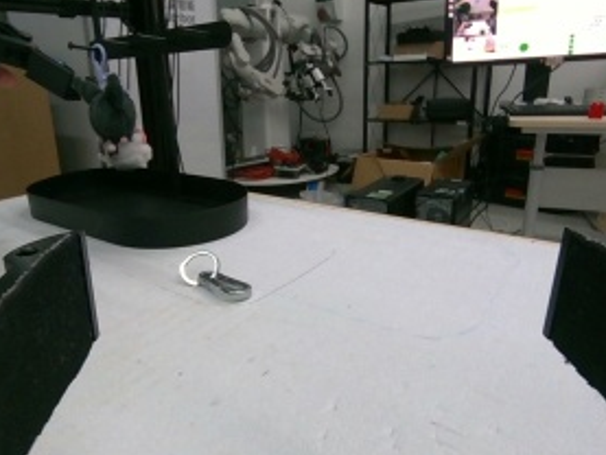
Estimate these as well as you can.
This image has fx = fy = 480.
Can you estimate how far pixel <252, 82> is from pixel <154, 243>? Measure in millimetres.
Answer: 2560
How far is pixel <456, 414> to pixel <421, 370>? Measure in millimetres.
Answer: 34
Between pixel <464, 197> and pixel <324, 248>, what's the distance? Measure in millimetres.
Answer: 1562
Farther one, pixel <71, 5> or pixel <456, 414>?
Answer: pixel <71, 5>
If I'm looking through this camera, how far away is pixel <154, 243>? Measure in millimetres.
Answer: 419
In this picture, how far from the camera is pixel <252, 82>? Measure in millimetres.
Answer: 2816
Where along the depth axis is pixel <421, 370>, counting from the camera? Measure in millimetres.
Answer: 248
